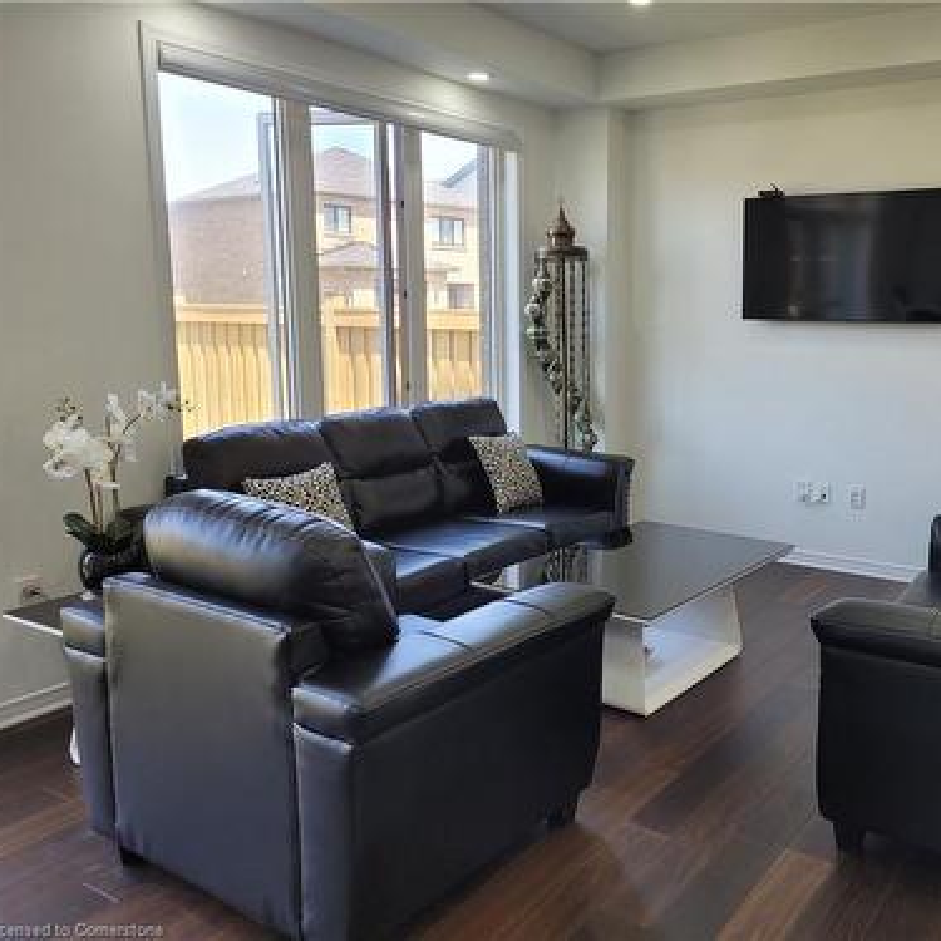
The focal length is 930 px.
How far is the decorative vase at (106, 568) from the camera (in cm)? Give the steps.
Edges: (78, 573), (145, 562)
Real size: about 21.0 cm
Size in the image = sqrt((145 - 78)^2 + (573 - 562)^2) = 68 px
Depth = focal length * real size / size in the image = 930 * 21.0 / 68 = 287.2 cm
